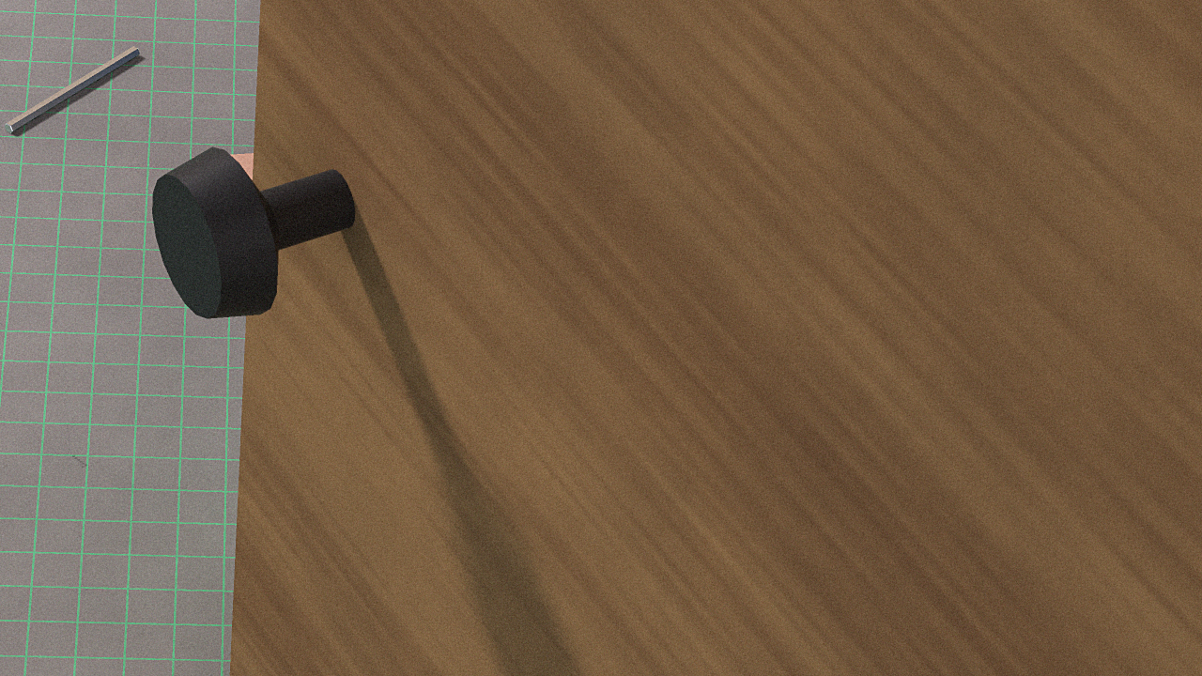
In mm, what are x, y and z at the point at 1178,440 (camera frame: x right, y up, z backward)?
(65, -12, -404)

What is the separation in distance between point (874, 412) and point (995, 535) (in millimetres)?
26

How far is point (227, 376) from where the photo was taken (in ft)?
3.275

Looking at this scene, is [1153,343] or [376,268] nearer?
[1153,343]

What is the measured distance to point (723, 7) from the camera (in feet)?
1.511

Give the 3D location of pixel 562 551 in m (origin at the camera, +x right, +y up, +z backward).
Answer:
(-0.006, -0.033, -0.549)

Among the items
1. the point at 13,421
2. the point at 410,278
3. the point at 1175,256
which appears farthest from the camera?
the point at 13,421

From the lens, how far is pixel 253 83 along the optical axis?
1.099 metres

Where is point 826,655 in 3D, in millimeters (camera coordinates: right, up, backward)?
(31, -43, -488)

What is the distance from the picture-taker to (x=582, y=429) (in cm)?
53.1

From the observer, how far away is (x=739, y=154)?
18.43 inches

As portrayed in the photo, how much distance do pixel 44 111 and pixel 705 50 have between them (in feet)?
2.083

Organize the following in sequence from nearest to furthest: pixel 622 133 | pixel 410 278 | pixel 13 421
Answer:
pixel 622 133 < pixel 410 278 < pixel 13 421

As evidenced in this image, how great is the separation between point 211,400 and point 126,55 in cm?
15.4

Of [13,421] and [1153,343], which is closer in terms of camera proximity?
[1153,343]

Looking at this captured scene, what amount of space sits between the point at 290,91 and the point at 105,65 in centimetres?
51.9

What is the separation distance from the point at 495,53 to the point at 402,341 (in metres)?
0.073

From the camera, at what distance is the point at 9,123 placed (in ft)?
3.501

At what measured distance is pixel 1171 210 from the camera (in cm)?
39.2

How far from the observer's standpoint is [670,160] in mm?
484

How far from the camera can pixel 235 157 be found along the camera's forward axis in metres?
1.043

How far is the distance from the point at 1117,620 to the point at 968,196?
53 millimetres
